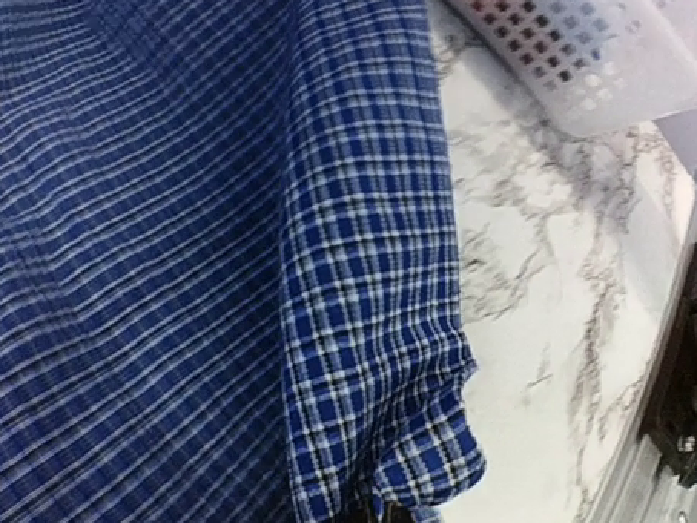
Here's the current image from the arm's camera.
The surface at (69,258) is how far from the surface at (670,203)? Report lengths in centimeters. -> 39.3 centimeters.
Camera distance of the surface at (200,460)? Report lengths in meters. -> 0.136 meters.
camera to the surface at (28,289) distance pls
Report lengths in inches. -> 5.1 inches.
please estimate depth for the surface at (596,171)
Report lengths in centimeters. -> 30.3 centimeters.
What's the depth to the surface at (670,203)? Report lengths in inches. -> 13.6 inches.
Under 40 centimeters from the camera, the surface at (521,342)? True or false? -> True.
